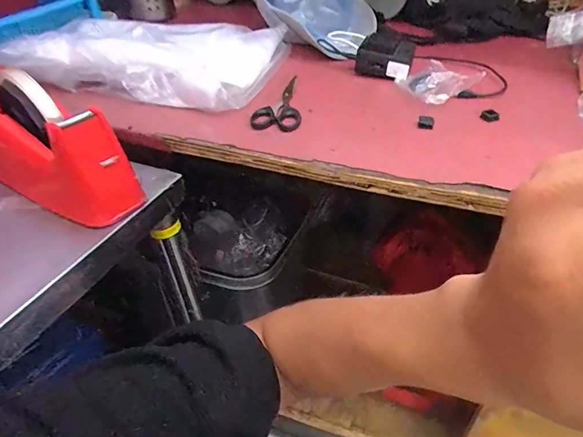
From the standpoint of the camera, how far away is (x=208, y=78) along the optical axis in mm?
528

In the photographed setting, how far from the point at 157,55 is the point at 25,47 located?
157 mm

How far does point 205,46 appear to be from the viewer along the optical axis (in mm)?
567

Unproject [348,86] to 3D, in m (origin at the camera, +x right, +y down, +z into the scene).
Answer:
(0.079, -0.180, 0.550)

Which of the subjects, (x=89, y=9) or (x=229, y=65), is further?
(x=89, y=9)

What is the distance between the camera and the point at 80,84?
0.59 meters

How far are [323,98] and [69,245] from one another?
0.34 meters

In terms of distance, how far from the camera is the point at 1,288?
348 mm

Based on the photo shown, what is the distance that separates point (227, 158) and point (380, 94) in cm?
22.5

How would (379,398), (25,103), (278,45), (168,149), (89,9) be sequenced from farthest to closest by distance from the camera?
(379,398) > (89,9) > (278,45) > (168,149) > (25,103)

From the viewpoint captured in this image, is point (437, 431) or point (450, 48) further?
point (437, 431)

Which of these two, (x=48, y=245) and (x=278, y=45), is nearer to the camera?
(x=48, y=245)

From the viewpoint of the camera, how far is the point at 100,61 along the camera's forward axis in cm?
55.4

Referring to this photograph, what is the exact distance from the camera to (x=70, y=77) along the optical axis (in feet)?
1.90

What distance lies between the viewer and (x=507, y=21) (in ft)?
2.39

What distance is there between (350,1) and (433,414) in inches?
31.28

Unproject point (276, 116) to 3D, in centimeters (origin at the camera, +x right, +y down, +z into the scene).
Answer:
(-1.7, -12.4, 50.1)

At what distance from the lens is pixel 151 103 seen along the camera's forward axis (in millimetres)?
564

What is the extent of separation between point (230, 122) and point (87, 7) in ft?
1.48

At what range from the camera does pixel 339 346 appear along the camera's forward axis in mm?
262

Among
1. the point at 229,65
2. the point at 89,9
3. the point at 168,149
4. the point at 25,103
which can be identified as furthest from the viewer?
the point at 89,9

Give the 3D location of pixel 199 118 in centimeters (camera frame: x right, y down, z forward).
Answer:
(-11.3, -12.5, 52.4)

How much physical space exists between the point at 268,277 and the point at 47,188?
0.31m
